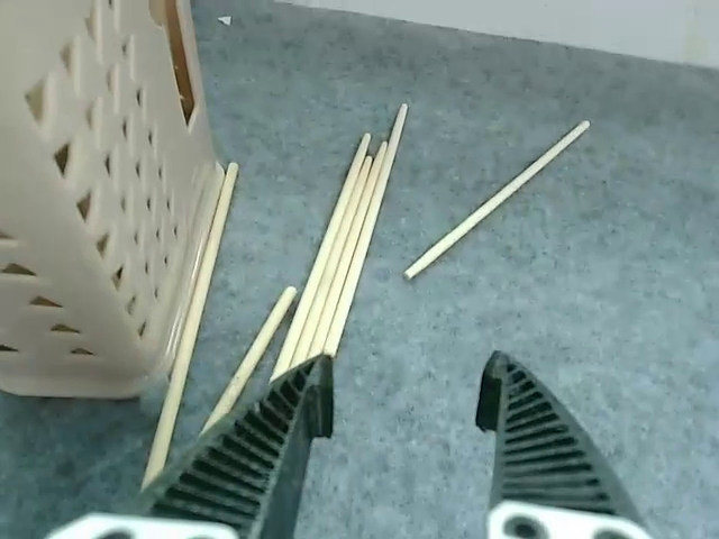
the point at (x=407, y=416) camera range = 7.9 in
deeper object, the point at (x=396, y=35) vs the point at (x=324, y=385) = the point at (x=396, y=35)
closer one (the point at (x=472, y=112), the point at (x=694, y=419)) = the point at (x=694, y=419)
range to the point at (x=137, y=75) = 6.3 in
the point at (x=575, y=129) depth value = 13.1 in
